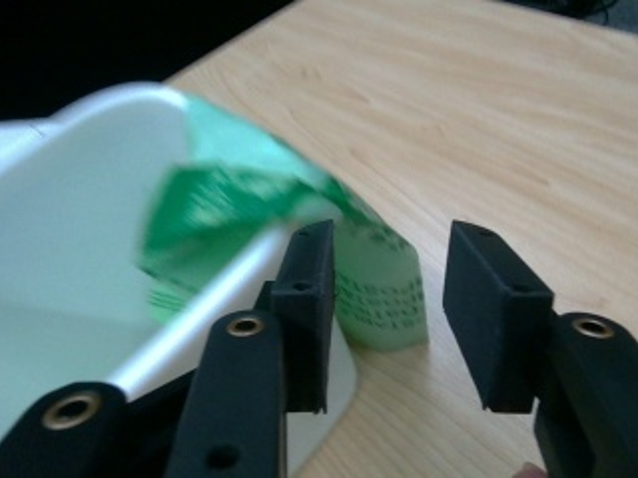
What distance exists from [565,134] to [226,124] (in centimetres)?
27.4

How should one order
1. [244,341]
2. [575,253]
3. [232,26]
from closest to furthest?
[244,341] → [575,253] → [232,26]

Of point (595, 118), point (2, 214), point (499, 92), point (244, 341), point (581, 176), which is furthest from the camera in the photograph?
point (499, 92)

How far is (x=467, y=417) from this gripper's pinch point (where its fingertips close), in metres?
0.148

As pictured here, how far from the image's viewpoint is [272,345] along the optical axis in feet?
0.217

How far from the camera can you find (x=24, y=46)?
3.121ft

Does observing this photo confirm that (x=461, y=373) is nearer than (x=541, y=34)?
Yes

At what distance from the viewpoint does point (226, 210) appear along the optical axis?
130mm

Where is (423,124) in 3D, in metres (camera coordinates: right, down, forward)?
(0.088, -0.096, 0.358)

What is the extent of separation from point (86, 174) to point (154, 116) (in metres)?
0.045

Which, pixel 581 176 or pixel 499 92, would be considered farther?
pixel 499 92

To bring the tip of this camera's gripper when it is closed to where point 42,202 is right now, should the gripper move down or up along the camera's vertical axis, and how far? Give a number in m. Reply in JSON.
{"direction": "up", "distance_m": 0.022}

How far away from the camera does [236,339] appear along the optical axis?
0.223ft

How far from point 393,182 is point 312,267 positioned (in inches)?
10.08

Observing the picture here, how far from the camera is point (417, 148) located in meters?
0.342

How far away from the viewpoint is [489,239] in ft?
0.294

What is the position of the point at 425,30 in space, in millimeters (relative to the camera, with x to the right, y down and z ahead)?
(111, -217, 442)

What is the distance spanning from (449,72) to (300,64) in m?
0.161

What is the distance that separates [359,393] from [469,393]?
59mm

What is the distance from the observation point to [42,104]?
102.5 centimetres

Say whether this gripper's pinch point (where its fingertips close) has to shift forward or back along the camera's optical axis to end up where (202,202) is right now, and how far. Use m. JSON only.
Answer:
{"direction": "forward", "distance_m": 0.021}

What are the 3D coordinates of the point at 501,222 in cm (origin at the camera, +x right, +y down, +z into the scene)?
(12.2, -1.1, 28.0)

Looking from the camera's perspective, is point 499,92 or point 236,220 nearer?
point 236,220

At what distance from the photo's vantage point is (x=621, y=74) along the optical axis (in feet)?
1.091

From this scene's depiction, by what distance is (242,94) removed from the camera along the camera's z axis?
1.498 feet

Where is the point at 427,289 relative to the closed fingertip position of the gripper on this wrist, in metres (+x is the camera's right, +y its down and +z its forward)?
(0.052, 0.025, 0.155)

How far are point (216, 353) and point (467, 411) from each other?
0.193m
